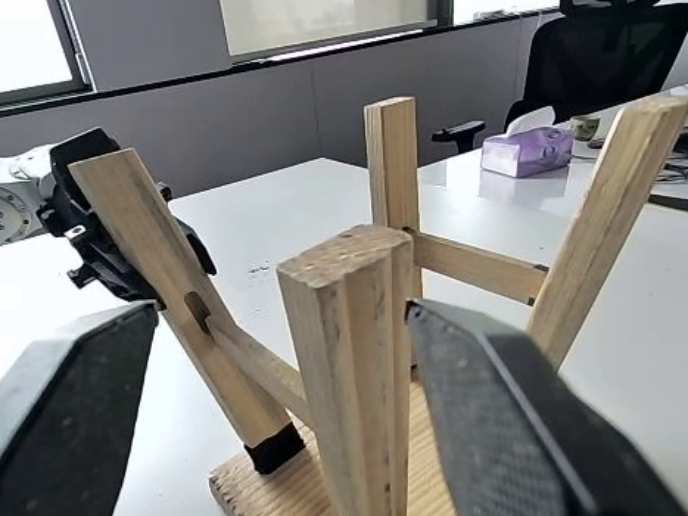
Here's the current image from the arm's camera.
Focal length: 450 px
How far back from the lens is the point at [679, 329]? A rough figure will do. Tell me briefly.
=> 42 centimetres, roughly.
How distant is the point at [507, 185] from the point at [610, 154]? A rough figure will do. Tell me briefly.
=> Around 67 centimetres, point to point.
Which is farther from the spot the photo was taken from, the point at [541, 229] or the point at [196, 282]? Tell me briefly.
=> The point at [541, 229], by depth.
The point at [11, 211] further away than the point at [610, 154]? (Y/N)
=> Y
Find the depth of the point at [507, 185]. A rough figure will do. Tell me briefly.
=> Close to 79 centimetres.
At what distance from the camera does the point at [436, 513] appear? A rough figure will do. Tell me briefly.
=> Around 25 centimetres.
